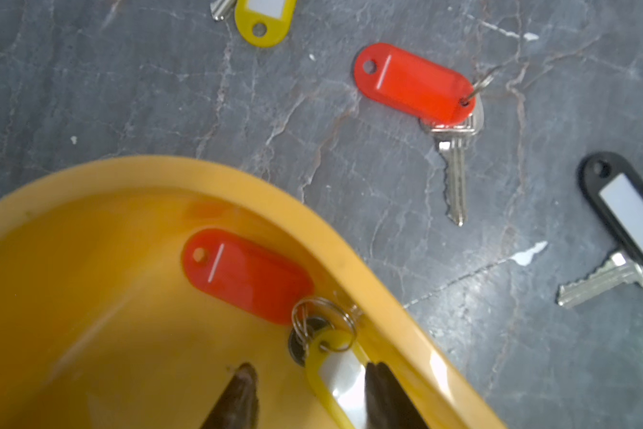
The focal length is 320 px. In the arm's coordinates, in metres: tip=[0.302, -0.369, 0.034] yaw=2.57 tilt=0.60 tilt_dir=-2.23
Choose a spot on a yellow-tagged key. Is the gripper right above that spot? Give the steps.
Yellow-tagged key: at (340, 382)
Going straight down, the gripper lands at: (307, 352)
Offset right in the picture ≈ 0.011 m
Offset up in the picture ≈ -0.010 m
Picture right, in the arm's axes = (cos(yaw), sin(yaw)) = (cos(2.57), sin(2.57)) = (-0.841, 0.541)
Picture up, in the arm's axes = (-sin(yaw), cos(yaw)) = (-0.541, -0.841)
Move = offset right × picture right + offset up × picture up = 0.011 × (-0.841, 0.541) + (-0.010) × (-0.541, -0.841) = (-0.004, 0.014) m
Target = tip + move = (0.302, -0.369) + (-0.004, 0.014) = (0.298, -0.355) m
Distance to move = √((-0.004)² + 0.014²) = 0.015 m
Lined up (within 0.02 m)? 0.015 < 0.02, so yes
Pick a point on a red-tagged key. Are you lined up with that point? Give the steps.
Red-tagged key: at (247, 274)
Going straight down, the gripper lands at: (307, 352)
Offset right in the picture ≈ -0.022 m
Offset up in the picture ≈ 0.025 m
Picture right, in the arm's axes = (cos(yaw), sin(yaw)) = (cos(2.57), sin(2.57)) = (-0.841, 0.541)
Picture up, in the arm's axes = (-sin(yaw), cos(yaw)) = (-0.541, -0.841)
Move = offset right × picture right + offset up × picture up = -0.022 × (-0.841, 0.541) + 0.025 × (-0.541, -0.841) = (0.005, -0.033) m
Target = tip + move = (0.302, -0.369) + (0.005, -0.033) = (0.307, -0.402) m
Distance to move = √(0.005² + (-0.033)²) = 0.033 m
Lined up (within 0.02 m)? 0.033 ≥ 0.02, so no
